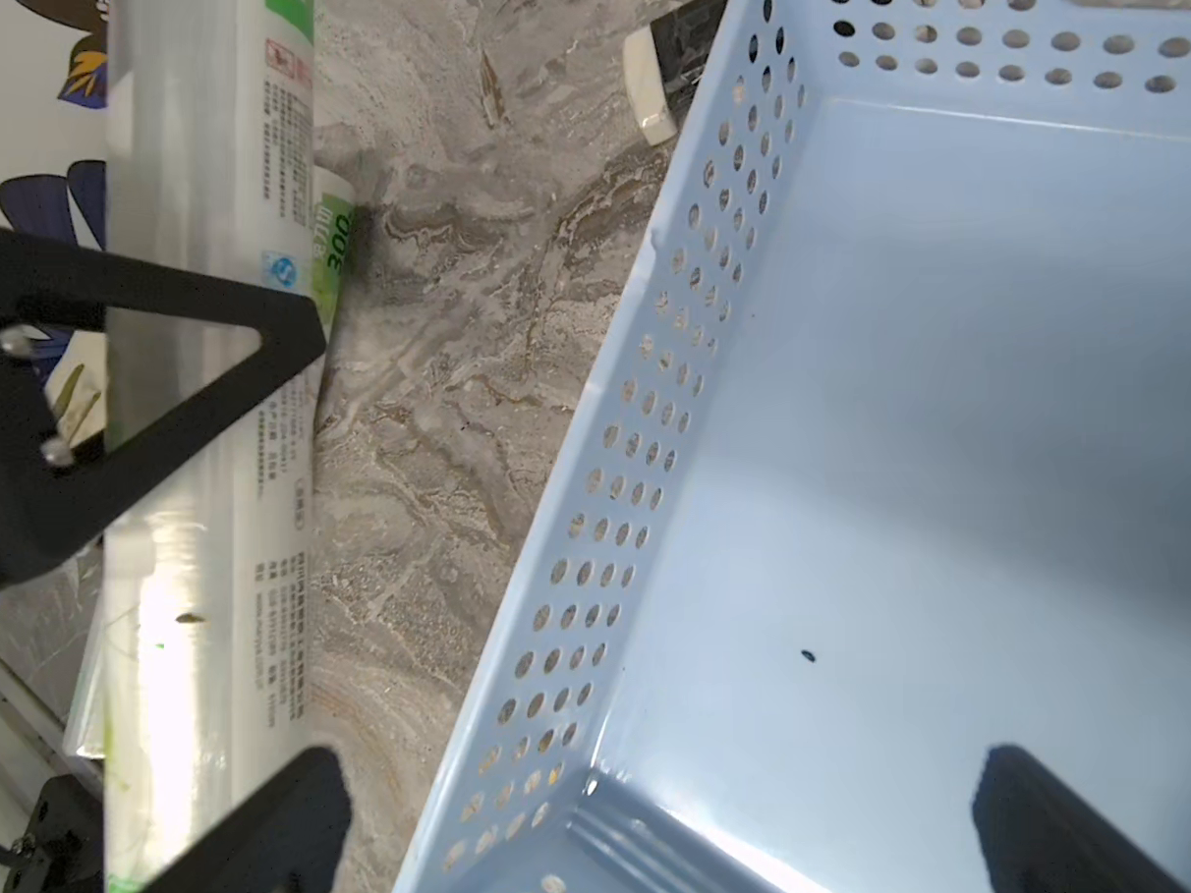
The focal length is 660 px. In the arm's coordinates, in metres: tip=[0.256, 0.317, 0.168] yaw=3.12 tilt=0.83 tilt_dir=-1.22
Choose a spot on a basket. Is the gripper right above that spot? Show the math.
Basket: at (918, 520)
Going straight down, the gripper lands at: (840, 697)
Offset right in the picture ≈ 0.032 m
Offset up in the picture ≈ 0.057 m
Picture right, in the arm's axes = (cos(yaw), sin(yaw)) = (cos(3.12), sin(3.12)) = (-1.000, 0.022)
Picture up, in the arm's axes = (-sin(yaw), cos(yaw)) = (-0.022, -1.000)
Move = offset right × picture right + offset up × picture up = 0.032 × (-1.000, 0.022) + 0.057 × (-0.022, -1.000) = (-0.033, -0.056) m
Goal = tip + move = (0.256, 0.317) + (-0.033, -0.056) = (0.223, 0.261) m
Length of the move = √((-0.033)² + (-0.056)²) = 0.065 m
Lined up (within 0.02 m)? 0.065 ≥ 0.02, so no
